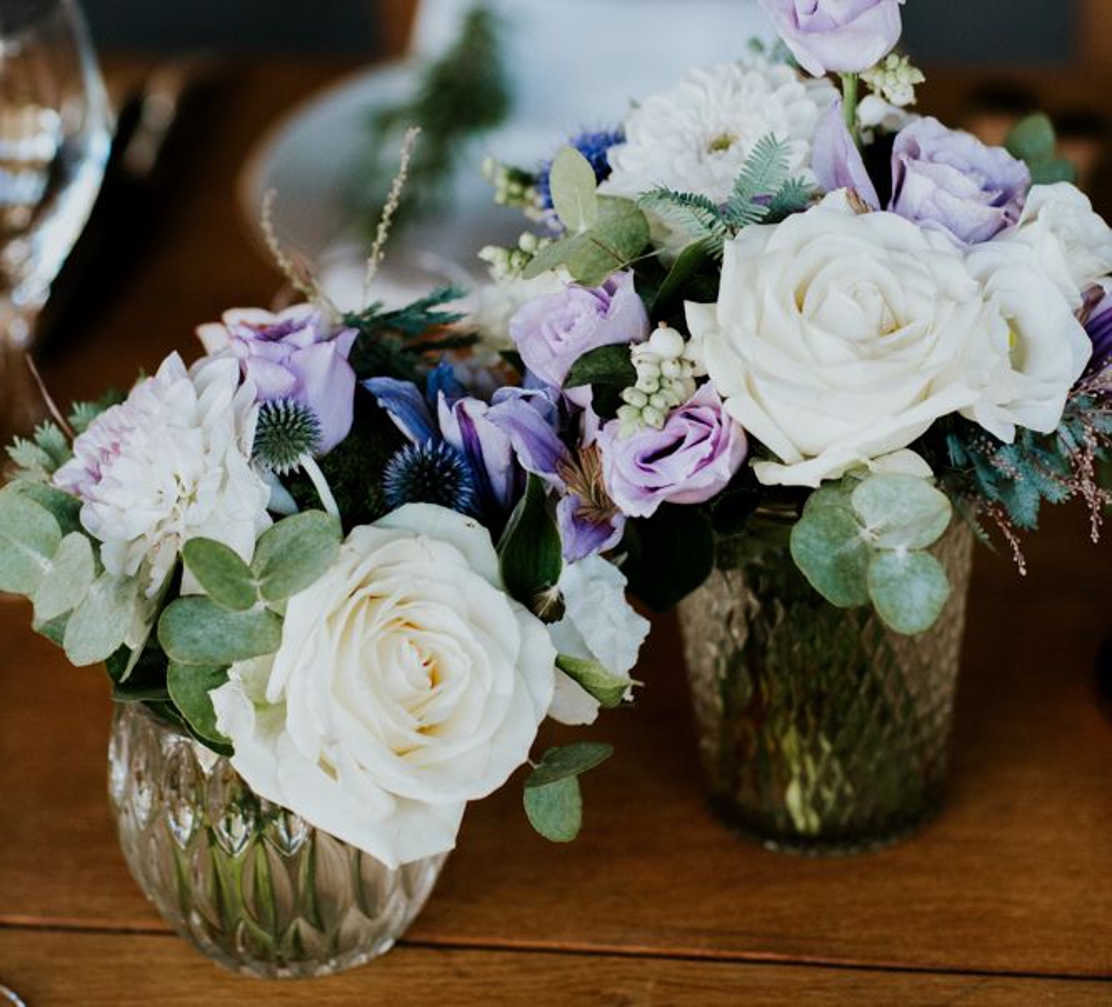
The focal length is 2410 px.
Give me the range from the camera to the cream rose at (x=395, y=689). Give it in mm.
607 millimeters
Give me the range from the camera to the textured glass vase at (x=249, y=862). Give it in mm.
685 millimeters
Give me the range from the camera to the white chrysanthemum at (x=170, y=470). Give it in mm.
619 millimeters
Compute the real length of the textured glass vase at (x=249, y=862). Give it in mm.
95 millimeters
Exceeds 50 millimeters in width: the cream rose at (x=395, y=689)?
Yes
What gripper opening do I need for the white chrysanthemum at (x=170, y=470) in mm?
63 millimeters
